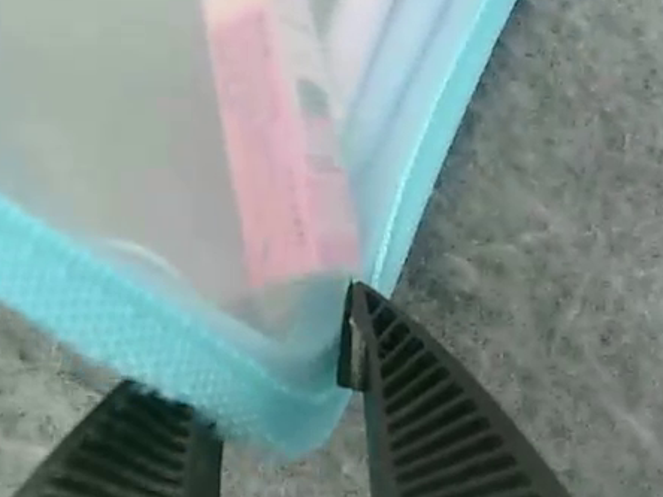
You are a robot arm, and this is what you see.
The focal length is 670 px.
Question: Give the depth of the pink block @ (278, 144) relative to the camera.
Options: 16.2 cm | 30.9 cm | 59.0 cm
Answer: 16.2 cm

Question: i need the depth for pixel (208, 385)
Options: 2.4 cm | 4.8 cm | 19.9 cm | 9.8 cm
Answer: 9.8 cm

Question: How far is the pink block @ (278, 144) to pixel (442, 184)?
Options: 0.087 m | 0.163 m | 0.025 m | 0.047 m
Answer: 0.047 m

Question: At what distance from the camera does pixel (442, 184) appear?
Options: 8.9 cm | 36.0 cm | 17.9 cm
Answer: 17.9 cm

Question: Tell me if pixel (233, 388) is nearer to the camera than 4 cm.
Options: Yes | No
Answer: No

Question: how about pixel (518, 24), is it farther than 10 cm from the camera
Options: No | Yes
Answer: Yes

